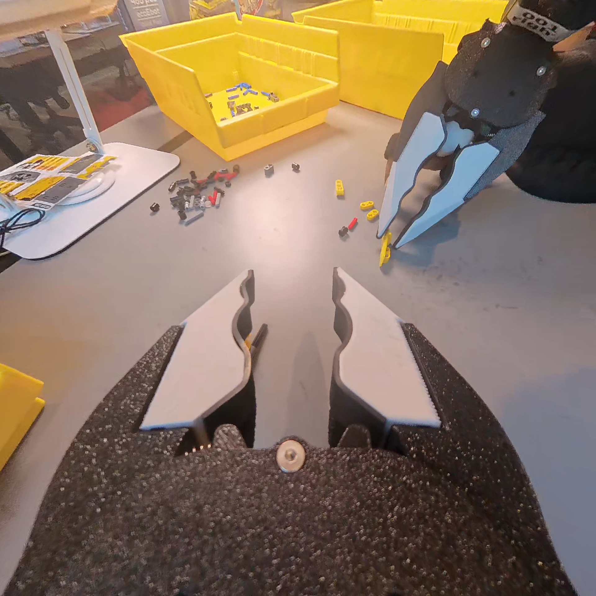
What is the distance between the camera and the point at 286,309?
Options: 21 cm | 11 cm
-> 21 cm
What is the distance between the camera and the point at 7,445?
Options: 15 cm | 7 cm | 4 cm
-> 15 cm
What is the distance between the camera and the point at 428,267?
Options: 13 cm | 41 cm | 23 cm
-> 23 cm
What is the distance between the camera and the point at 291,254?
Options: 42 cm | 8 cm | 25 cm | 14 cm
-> 25 cm
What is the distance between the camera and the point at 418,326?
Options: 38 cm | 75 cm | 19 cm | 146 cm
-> 19 cm
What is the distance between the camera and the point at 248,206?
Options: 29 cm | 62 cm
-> 29 cm
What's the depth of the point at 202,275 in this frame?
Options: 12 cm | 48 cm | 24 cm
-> 24 cm
